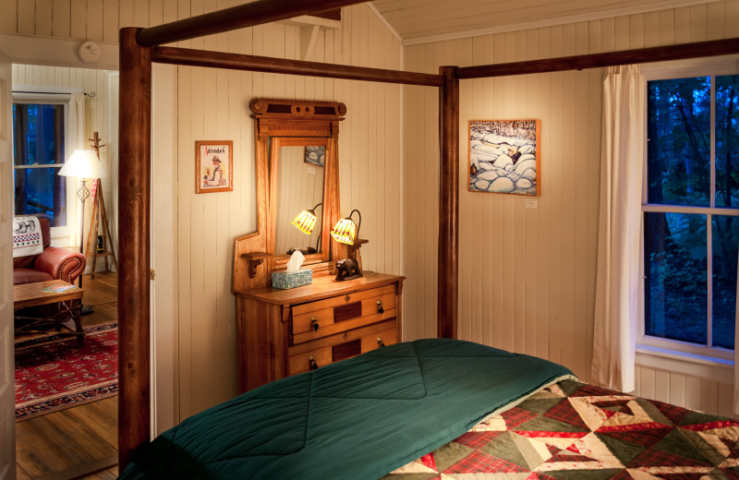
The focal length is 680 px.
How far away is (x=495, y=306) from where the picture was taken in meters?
4.67

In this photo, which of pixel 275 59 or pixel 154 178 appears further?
pixel 154 178

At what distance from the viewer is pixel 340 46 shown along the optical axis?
181 inches

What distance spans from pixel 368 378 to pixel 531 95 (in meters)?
2.52

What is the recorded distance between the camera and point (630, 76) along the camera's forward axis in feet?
12.6

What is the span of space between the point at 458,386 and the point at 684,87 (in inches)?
95.5

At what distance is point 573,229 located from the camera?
423 cm

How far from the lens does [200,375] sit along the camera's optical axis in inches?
156

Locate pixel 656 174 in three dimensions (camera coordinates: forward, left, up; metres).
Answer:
(4.01, -1.68, 0.38)

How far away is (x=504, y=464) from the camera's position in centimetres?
199

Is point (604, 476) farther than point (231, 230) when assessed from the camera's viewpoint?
No

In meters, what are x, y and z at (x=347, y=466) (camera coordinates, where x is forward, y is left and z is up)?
(1.87, 0.06, -0.62)

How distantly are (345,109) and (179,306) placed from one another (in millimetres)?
1736

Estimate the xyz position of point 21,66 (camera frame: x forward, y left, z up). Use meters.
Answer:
(7.80, 3.96, 1.97)

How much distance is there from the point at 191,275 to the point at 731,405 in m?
3.04

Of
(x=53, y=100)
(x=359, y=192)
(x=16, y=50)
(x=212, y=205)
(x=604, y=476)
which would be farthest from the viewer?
(x=53, y=100)

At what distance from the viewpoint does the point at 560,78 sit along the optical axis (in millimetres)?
4203

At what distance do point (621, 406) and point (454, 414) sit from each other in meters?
0.63

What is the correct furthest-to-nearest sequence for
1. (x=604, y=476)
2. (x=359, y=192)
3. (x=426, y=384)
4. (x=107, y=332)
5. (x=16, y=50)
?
(x=107, y=332)
(x=359, y=192)
(x=16, y=50)
(x=426, y=384)
(x=604, y=476)

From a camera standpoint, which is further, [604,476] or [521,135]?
[521,135]

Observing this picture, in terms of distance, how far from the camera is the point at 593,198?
162 inches

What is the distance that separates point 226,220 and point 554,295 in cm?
209

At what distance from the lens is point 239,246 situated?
4.06m
